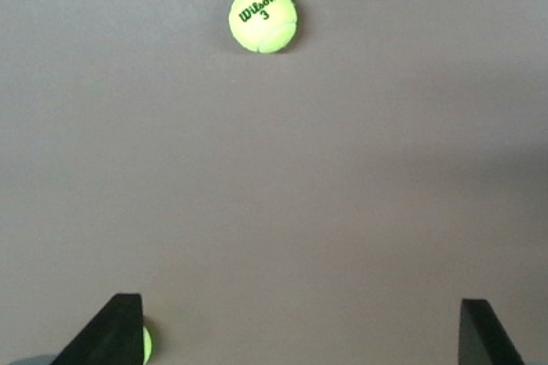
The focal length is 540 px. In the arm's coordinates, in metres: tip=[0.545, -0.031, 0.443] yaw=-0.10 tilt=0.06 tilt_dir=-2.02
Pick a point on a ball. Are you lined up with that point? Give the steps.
Ball: pixel (262, 11)
Where the gripper would land: (335, 121)
Gap right in the picture ≈ -0.067 m
Gap up in the picture ≈ 0.119 m
Picture right, in the arm's axes = (cos(yaw), sin(yaw)) = (cos(-0.10), sin(-0.10)) = (0.995, -0.100)
Picture up, in the arm's axes = (-sin(yaw), cos(yaw)) = (0.100, 0.995)
Move = gap right × picture right + gap up × picture up = -0.067 × (0.995, -0.100) + 0.119 × (0.100, 0.995) = (-0.055, 0.125) m
Goal = tip + move = (0.545, -0.031) + (-0.055, 0.125) = (0.490, 0.094) m
Distance to move = √((-0.055)² + 0.125²) = 0.137 m
Lined up (within 0.02 m)? 0.137 ≥ 0.02, so no
